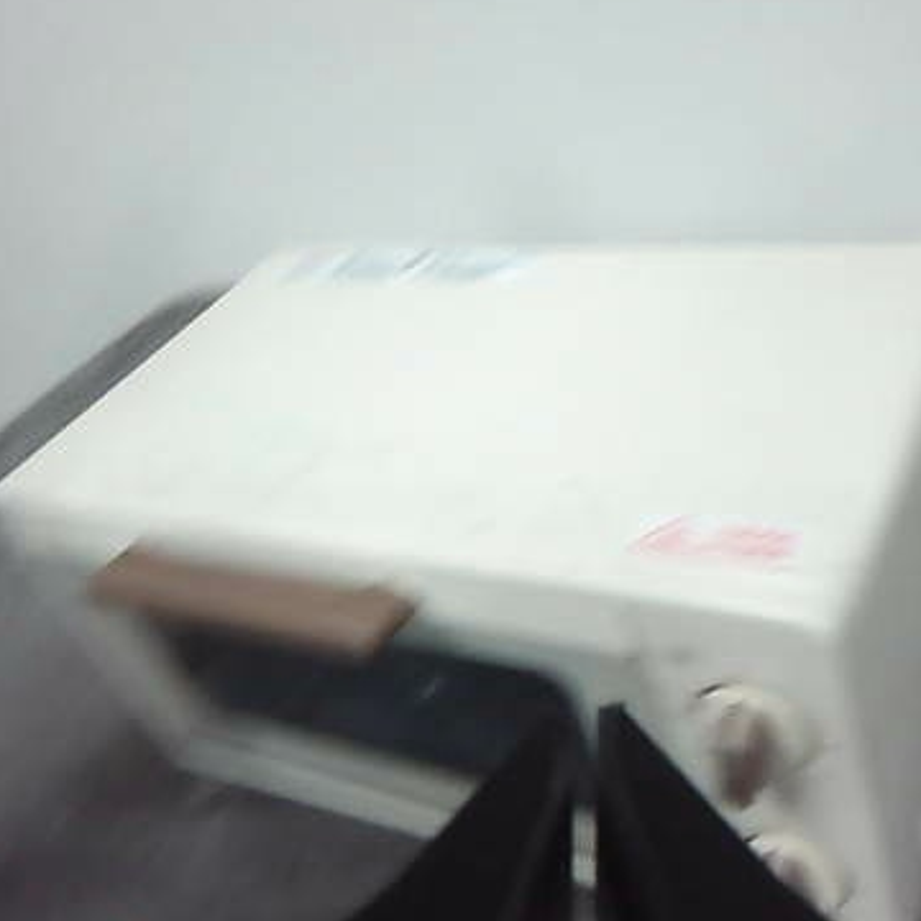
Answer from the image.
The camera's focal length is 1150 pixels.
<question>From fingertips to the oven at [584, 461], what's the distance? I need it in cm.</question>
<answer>26.6</answer>
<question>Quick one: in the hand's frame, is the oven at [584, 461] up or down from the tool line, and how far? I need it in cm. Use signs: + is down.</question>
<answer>6.5</answer>
